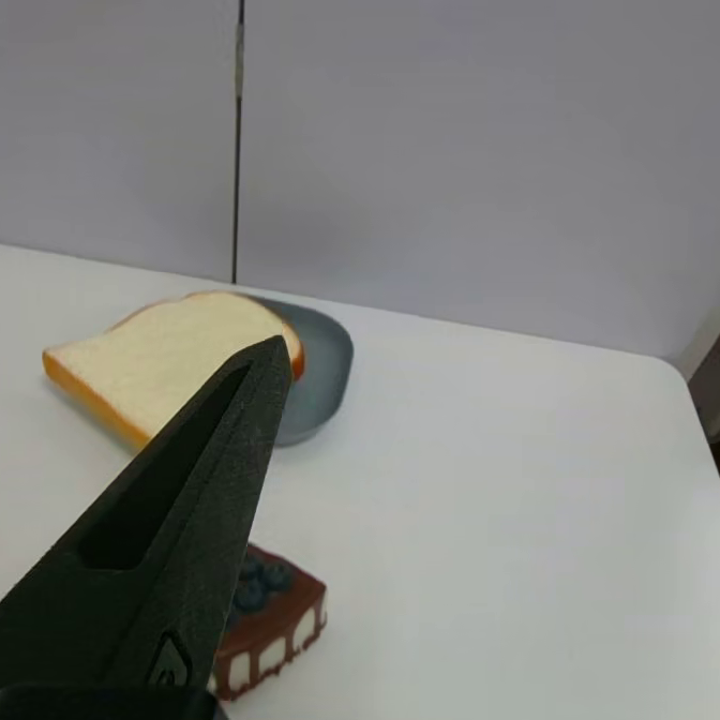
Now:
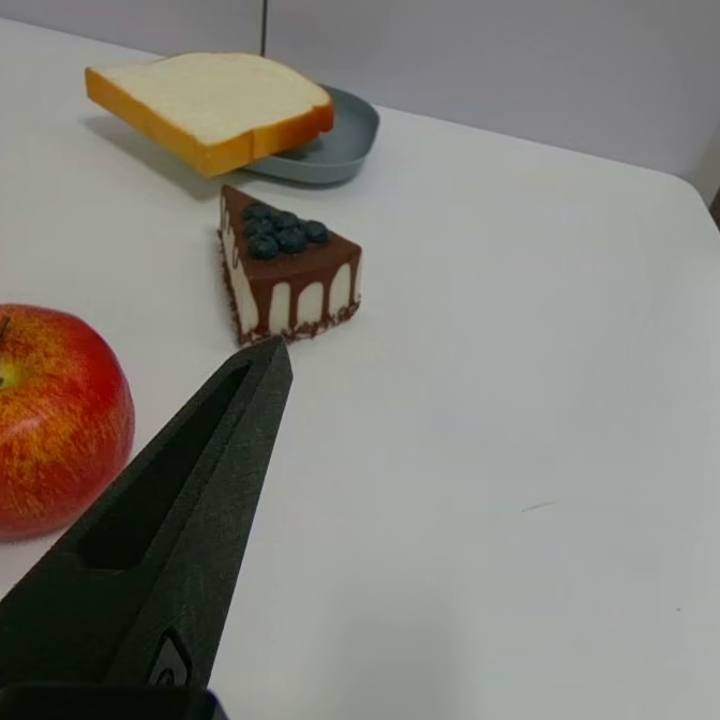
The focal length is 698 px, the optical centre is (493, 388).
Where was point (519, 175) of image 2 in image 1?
[498, 388]
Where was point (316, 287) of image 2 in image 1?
[278, 642]
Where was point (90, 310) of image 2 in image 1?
hidden
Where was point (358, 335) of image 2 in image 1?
[324, 658]
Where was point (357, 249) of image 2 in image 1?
[321, 587]
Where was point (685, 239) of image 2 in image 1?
[668, 454]
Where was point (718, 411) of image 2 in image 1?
[697, 708]
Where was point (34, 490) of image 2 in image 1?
out of view
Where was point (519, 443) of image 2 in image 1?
out of view
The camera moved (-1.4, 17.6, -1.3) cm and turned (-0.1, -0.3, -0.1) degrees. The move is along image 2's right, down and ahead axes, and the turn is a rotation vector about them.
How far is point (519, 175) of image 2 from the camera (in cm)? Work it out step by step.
Same point in image 1: (498, 388)
Lens distortion: small
Corrected for the turn = (498, 388) rotated by (0.1, 0.3, 0.1) degrees = (502, 387)
Disparity in y = 387 − 175 = 212 px
Pixels from centre = 387 − 388 = -1 px
Depth = (focal length × move down − pixels from centre × move ahead) / disparity = (698 × 17.6 − (-1) × (-1.3)) / 212 = (12284.8 − 1.3) / 212 = 12283.5 / 212 = 57.9 cm
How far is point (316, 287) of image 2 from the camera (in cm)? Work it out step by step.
Same point in image 1: (278, 642)
Lens distortion: small
Corrected for the turn = (278, 642) rotated by (0.1, 0.3, 0.1) degrees = (282, 640)
Disparity in y = 640 − 287 = 353 px
Pixels from centre = 640 − 388 = 252 px
Depth = (focal length × move down − pixels from centre × move ahead) / disparity = (698 × 17.6 − 252 × (-1.3)) / 353 = (12284.8 − (-327.6)) / 353 = 12612.4 / 353 = 35.7 cm
